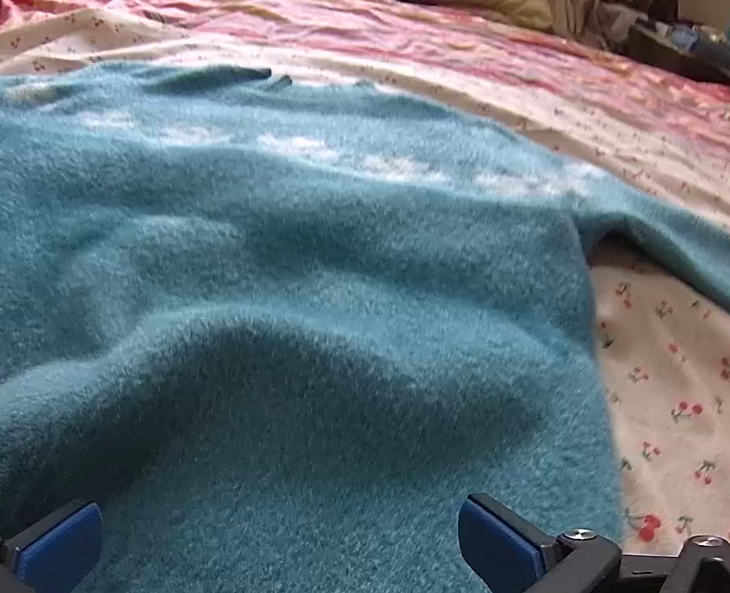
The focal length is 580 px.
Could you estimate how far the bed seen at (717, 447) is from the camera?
25.1 cm

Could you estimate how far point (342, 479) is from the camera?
19.0 cm

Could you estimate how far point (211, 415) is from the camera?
19.0 cm

